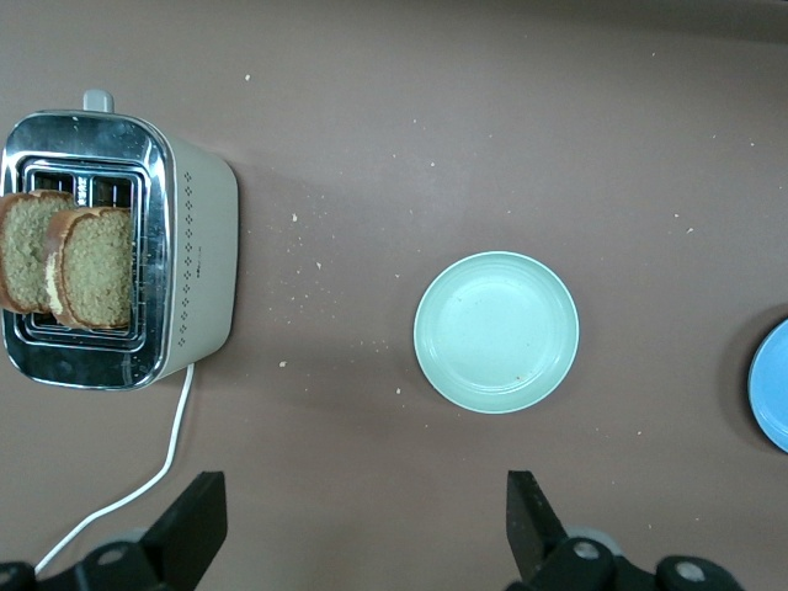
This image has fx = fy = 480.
<question>Would the horizontal pixel coordinate of the centre be smaller than that of the toaster? Format: JSON</question>
<answer>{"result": "no"}</answer>
<question>Was the camera aimed too far left to have the toaster centred? Format: JSON</question>
<answer>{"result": "no"}</answer>
